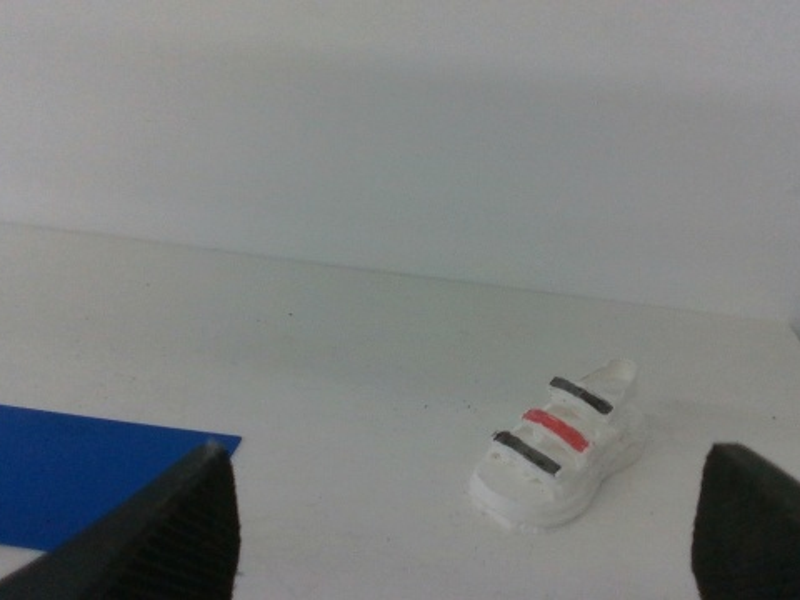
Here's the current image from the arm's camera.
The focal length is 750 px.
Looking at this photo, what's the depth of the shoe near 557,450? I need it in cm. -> 37.4 cm
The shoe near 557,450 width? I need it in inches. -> 2.1 in
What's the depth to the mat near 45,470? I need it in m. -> 0.392 m
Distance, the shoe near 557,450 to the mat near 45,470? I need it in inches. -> 10.3 in
